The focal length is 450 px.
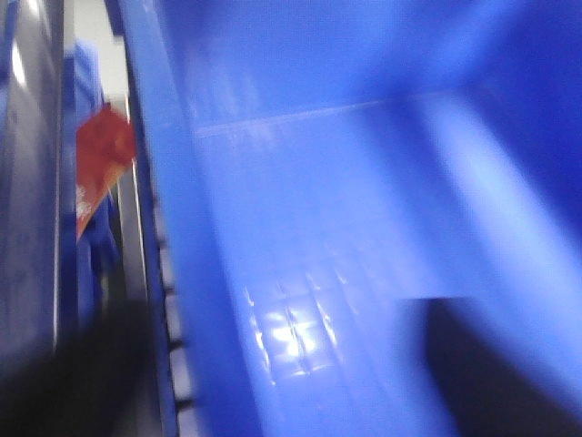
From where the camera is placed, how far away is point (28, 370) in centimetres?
7.9

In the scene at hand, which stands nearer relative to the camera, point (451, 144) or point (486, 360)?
point (486, 360)

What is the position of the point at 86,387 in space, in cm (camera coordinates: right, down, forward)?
(-3.6, 3.5, 8.4)

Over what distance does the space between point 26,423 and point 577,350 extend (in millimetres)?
315

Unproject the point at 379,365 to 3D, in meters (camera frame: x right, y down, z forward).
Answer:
(0.063, 0.106, 0.288)

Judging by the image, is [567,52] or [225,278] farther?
[567,52]

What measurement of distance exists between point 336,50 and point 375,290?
0.186 m

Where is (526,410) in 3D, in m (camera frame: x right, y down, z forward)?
(0.042, 0.036, 0.077)

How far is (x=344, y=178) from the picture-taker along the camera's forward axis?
1.190ft

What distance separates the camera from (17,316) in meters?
0.251

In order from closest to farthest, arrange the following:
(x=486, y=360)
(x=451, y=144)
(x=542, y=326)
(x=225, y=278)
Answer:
(x=486, y=360) < (x=225, y=278) < (x=542, y=326) < (x=451, y=144)

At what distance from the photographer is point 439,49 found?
38.5 centimetres

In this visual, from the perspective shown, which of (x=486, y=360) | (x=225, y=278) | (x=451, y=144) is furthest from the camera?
(x=451, y=144)

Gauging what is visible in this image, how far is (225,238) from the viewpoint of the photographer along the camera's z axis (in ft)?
1.065

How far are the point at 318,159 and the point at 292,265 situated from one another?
9.8cm

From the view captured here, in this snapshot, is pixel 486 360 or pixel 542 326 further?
pixel 542 326

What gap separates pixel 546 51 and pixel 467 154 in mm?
100

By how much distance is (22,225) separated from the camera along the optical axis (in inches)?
11.17

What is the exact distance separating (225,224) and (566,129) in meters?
0.288

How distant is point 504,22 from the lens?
0.375 metres

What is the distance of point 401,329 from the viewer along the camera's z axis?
0.997ft

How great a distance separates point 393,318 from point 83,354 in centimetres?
25.1

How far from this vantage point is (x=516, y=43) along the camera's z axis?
38.5 cm
